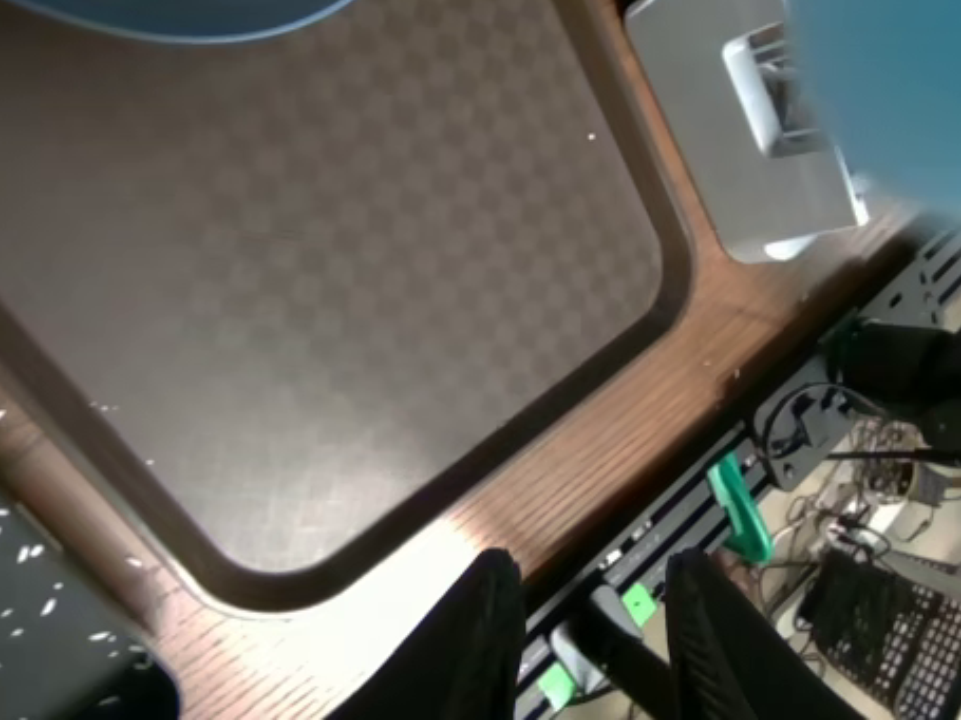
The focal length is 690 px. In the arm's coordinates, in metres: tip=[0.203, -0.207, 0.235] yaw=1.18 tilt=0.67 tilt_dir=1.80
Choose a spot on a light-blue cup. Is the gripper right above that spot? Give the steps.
Light-blue cup: pixel (165, 1)
Spot straight below the gripper: (280, 377)
Error right in the picture ≈ -0.038 m
Error up in the picture ≈ 0.147 m
Picture right, in the arm's axes = (cos(yaw), sin(yaw)) = (cos(1.18), sin(1.18)) = (0.381, 0.925)
Picture up, in the arm's axes = (-sin(yaw), cos(yaw)) = (-0.925, 0.381)
Move = error right × picture right + error up × picture up = -0.038 × (0.381, 0.925) + 0.147 × (-0.925, 0.381) = (-0.150, 0.021) m
Target = tip + move = (0.203, -0.207) + (-0.150, 0.021) = (0.053, -0.186) m
Length of the move = √((-0.150)² + 0.021²) = 0.151 m
Lined up (within 0.02 m)? 0.151 ≥ 0.02, so no
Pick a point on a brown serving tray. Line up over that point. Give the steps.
Brown serving tray: pixel (300, 252)
Spot straight below the gripper: (280, 377)
Error right in the picture ≈ 0.010 m
Error up in the picture ≈ 0.054 m
Picture right, in the arm's axes = (cos(yaw), sin(yaw)) = (cos(1.18), sin(1.18)) = (0.381, 0.925)
Picture up, in the arm's axes = (-sin(yaw), cos(yaw)) = (-0.925, 0.381)
Move = error right × picture right + error up × picture up = 0.010 × (0.381, 0.925) + 0.054 × (-0.925, 0.381) = (-0.046, 0.030) m
Target = tip + move = (0.203, -0.207) + (-0.046, 0.030) = (0.157, -0.177) m
Length of the move = √((-0.046)² + 0.030²) = 0.055 m
Lined up to begin with (within 0.02 m)? 0.055 ≥ 0.02, so no
